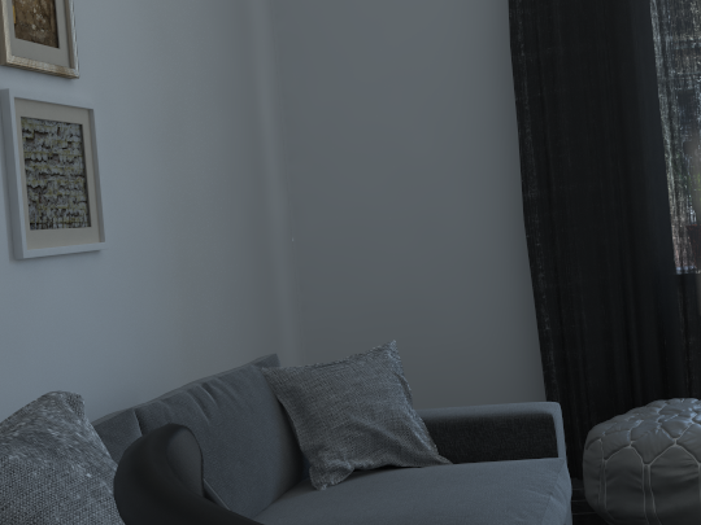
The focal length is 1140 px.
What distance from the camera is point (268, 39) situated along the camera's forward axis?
4688 mm

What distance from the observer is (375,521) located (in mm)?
2659

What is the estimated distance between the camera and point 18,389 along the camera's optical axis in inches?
109

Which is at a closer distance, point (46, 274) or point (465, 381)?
point (46, 274)

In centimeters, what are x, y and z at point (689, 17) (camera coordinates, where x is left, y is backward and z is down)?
(-128, -419, -92)

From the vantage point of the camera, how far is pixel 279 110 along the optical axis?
4761 millimetres

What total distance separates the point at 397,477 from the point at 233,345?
114cm

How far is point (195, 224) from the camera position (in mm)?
3829

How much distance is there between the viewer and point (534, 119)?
14.3 ft

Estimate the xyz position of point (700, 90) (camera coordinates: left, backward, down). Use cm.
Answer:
(-132, -420, -65)

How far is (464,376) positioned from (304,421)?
1545 mm

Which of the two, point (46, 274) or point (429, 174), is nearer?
point (46, 274)

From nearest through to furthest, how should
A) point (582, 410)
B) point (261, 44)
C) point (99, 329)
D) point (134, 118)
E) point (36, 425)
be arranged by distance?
point (36, 425), point (99, 329), point (134, 118), point (582, 410), point (261, 44)

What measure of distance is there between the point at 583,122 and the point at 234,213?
4.49ft

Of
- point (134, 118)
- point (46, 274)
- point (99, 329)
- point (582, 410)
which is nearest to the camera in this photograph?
point (46, 274)

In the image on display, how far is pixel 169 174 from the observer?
3.66 m

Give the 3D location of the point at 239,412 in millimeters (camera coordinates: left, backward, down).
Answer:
(281, -2974, 383)

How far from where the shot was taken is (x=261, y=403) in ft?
10.3

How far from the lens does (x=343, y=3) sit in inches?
184

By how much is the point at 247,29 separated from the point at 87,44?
1332mm

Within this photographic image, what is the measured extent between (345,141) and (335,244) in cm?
43

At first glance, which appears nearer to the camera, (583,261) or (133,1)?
(133,1)

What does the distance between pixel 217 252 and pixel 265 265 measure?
480 millimetres
